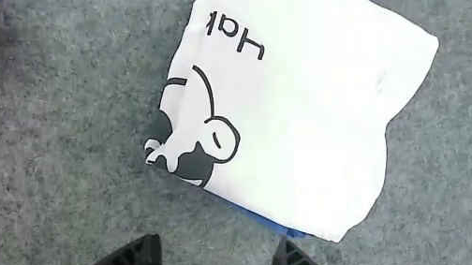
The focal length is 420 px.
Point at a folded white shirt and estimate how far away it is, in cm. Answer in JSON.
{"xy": [303, 114], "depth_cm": 25.7}
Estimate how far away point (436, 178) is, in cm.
33.6
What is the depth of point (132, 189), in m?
0.282
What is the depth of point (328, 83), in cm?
26.1
